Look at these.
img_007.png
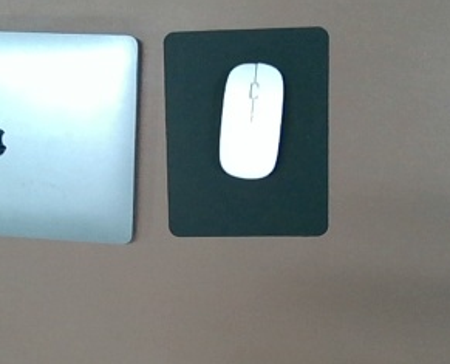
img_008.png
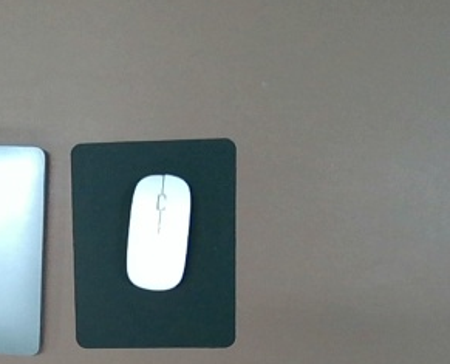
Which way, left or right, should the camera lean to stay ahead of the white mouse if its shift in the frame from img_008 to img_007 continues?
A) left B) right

B

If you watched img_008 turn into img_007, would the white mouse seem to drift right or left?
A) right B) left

A

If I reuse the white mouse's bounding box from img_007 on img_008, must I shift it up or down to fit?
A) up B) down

B

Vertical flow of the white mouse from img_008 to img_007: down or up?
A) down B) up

B

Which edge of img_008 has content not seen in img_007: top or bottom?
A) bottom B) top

B

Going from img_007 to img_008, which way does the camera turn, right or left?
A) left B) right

B

